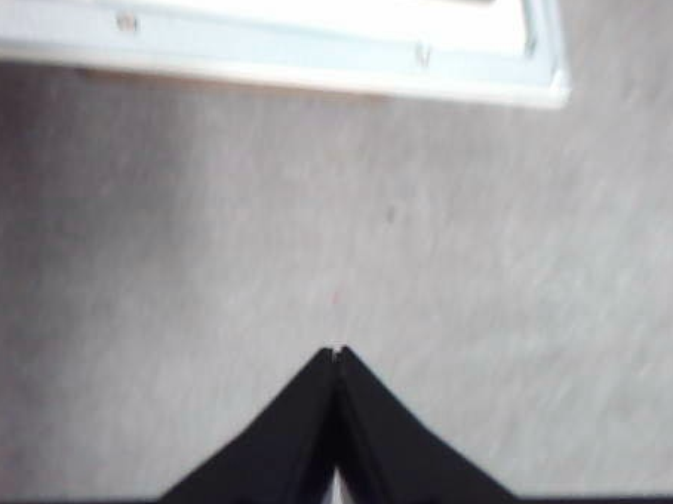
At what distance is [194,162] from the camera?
27.5cm

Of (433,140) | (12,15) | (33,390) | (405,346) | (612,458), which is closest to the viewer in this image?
(12,15)

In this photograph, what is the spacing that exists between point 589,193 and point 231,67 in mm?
237

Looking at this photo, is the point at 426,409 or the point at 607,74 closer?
the point at 426,409

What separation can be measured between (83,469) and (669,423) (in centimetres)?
32.0

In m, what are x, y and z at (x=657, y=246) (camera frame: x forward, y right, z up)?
(0.409, 0.194, 0.003)

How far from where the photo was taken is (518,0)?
1.040 ft

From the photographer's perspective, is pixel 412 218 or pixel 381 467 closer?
pixel 381 467

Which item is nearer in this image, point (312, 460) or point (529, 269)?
point (312, 460)

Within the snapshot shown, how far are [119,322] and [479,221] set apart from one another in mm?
185

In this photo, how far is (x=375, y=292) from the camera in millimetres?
309

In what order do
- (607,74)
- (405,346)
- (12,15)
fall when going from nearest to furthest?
(12,15)
(405,346)
(607,74)

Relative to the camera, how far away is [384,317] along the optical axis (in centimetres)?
31.0

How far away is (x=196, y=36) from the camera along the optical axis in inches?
9.23

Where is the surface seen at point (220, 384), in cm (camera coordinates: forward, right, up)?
(26.9, -4.6, -5.3)

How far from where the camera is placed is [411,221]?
0.324 meters

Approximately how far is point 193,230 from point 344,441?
17.6cm

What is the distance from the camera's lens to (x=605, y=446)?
36.6cm

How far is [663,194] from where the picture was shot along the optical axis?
41.7cm

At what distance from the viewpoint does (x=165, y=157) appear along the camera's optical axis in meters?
0.269

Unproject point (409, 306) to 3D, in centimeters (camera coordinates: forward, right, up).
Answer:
(31.7, 3.5, -2.5)

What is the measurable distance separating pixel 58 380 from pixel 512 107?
26.2 cm

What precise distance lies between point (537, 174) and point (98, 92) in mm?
230
